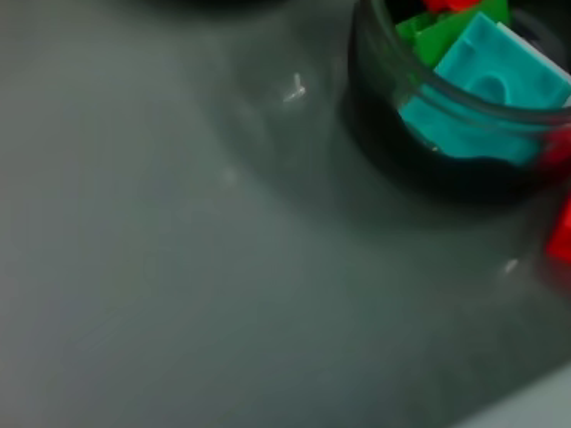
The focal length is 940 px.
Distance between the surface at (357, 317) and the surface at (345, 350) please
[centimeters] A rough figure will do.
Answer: 1 centimeter
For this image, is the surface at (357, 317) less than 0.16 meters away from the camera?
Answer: no
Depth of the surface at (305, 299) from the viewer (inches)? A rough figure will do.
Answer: 10 inches
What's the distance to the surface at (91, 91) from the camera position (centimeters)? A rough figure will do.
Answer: 27 centimeters
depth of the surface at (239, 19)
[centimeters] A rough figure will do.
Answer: 29 centimeters
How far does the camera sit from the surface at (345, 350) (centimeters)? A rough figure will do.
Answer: 24 centimeters
